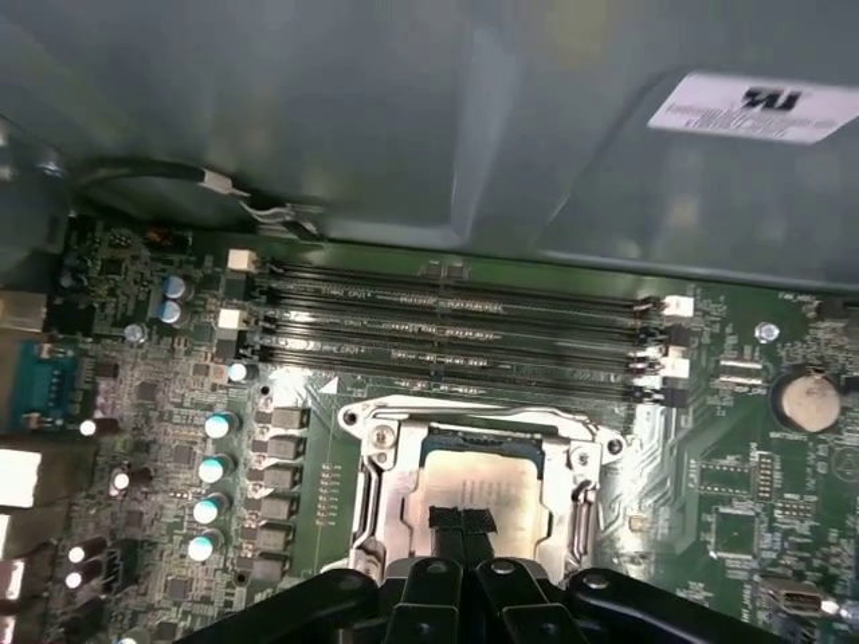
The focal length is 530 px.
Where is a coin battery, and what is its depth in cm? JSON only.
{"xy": [805, 399], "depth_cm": 18.6}
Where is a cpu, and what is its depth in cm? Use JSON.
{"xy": [486, 460], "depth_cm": 18.3}
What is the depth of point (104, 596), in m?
0.19
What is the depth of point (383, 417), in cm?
19.0
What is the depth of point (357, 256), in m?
0.20
